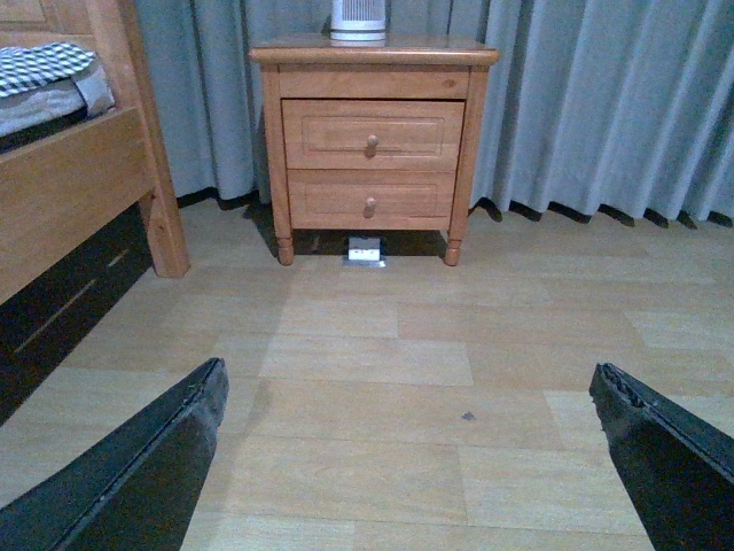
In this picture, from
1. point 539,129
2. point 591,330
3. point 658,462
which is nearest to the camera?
point 658,462

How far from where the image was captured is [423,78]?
35.56 inches

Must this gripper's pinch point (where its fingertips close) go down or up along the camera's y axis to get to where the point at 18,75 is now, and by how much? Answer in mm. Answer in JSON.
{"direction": "up", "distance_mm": 338}

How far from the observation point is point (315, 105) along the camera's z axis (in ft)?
3.093

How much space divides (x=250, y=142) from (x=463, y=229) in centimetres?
65.5

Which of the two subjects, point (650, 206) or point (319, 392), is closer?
point (319, 392)

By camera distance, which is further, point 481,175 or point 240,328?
point 481,175

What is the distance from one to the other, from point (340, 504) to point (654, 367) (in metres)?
0.643

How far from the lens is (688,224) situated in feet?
4.529

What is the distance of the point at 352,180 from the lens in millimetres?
1028

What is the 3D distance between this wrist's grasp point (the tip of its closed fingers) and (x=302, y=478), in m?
0.618

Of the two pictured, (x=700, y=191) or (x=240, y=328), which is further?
(x=700, y=191)

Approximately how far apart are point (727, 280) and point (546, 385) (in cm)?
66.5

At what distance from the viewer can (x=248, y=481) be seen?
25.51 inches

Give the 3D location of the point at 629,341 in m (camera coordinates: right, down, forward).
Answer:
(0.533, 0.120, 0.923)

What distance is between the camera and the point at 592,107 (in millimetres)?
1218

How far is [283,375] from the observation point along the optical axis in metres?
0.840

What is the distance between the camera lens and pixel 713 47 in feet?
3.635

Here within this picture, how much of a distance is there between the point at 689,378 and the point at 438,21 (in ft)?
3.080

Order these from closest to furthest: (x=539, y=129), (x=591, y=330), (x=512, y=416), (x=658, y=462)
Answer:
(x=658, y=462) → (x=512, y=416) → (x=591, y=330) → (x=539, y=129)

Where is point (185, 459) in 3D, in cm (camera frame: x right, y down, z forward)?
(-3.3, 3.2, 8.3)

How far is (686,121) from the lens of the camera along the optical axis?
1213 millimetres

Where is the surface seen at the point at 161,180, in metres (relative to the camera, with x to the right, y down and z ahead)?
(-0.426, -0.210, 0.945)

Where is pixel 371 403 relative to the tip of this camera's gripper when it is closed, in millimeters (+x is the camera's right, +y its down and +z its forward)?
(-1, 186, 680)

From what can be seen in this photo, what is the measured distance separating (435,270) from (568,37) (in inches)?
25.84

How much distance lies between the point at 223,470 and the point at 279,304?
1.415ft

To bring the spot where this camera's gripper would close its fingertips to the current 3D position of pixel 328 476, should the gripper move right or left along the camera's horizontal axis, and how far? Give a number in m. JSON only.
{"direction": "left", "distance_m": 0.063}
